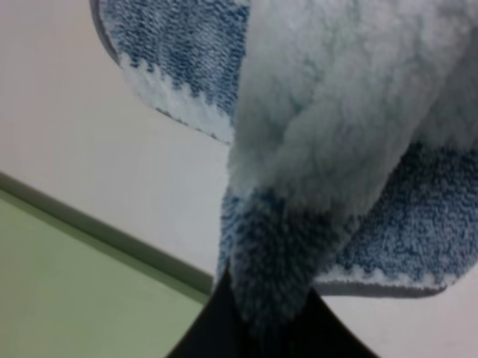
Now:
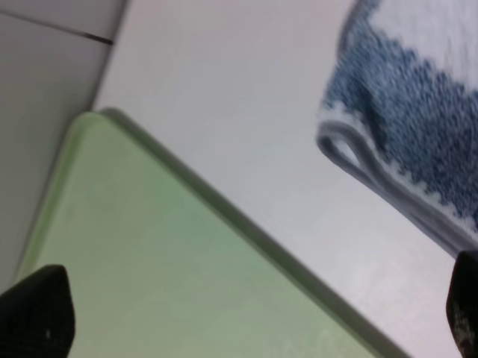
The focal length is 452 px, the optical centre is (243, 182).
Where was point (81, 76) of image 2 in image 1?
out of view
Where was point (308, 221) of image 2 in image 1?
[139, 199]
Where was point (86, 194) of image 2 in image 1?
out of view
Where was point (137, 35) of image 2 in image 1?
out of view
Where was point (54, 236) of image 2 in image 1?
out of view
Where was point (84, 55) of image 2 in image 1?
out of view
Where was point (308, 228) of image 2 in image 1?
[142, 206]
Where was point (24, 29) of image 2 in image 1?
out of view
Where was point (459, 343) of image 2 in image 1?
on the gripper
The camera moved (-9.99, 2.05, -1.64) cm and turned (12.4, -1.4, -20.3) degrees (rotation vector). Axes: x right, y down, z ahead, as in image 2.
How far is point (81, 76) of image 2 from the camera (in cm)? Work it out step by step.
Same point in image 1: out of view, so can't triangulate
Depth by eye: about 37.5 cm
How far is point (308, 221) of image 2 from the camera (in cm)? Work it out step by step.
Same point in image 1: (139, 199)
Lens distortion: small
Corrected for the turn = (139, 199) rotated by (-12.4, 1.4, 20.3) degrees = (131, 260)
Disparity in x = 131 - 308 = -177 px
Pixels from centre = 131 - 243 = -112 px
Depth = (focal length * move right - pixels from centre * move ahead) / disparity = (452 * (-9.99) - (-112) * (-1.64)) / (-177) = (-4515.48 - 183.68) / (-177) = -4699.16 / (-177) = 26.5 cm
